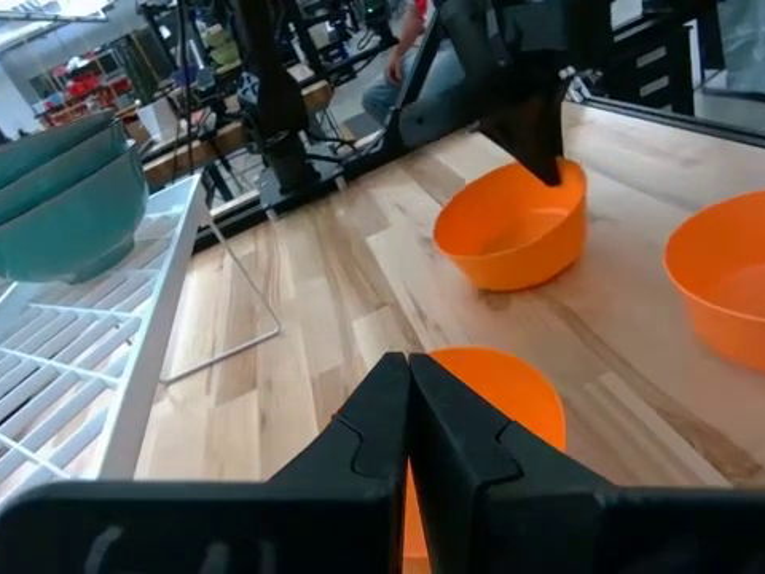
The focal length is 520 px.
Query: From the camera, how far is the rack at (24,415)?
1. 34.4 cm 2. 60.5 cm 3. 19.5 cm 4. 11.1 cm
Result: 3. 19.5 cm
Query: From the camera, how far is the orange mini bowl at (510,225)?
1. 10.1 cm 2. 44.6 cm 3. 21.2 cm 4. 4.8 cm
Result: 2. 44.6 cm
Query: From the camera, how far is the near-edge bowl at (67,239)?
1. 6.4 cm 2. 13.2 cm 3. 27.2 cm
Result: 3. 27.2 cm
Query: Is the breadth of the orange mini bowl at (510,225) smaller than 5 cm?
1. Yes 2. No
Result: 2. No
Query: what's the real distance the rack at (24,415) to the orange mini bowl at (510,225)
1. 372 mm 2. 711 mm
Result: 1. 372 mm
